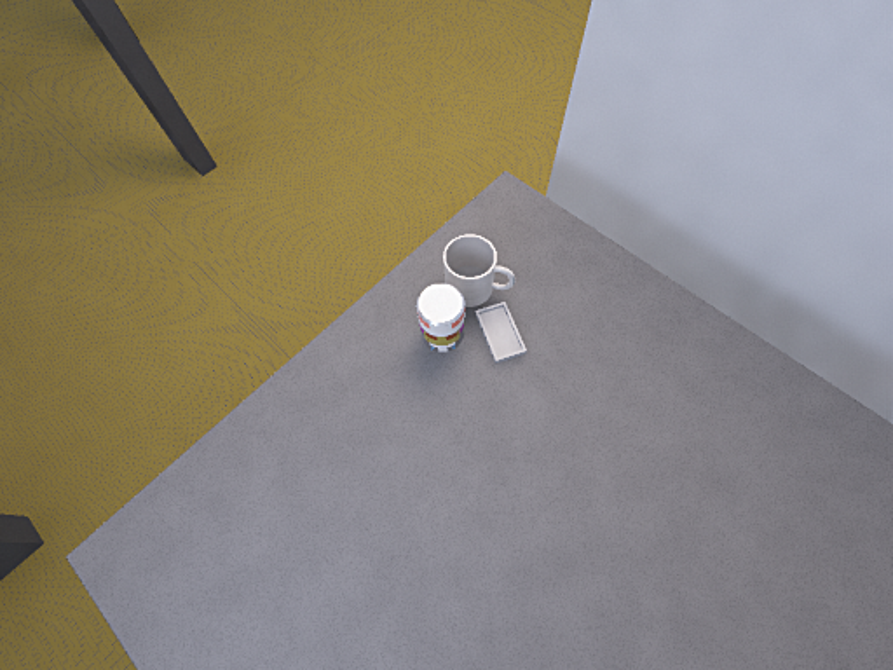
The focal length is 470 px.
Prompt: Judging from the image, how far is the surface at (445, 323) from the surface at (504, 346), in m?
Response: 0.14 meters

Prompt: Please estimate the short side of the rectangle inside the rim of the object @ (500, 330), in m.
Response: 0.05 meters

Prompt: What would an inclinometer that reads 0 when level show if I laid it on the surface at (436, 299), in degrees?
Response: 0 degrees

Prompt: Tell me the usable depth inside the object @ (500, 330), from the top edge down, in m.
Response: 0.01 meters

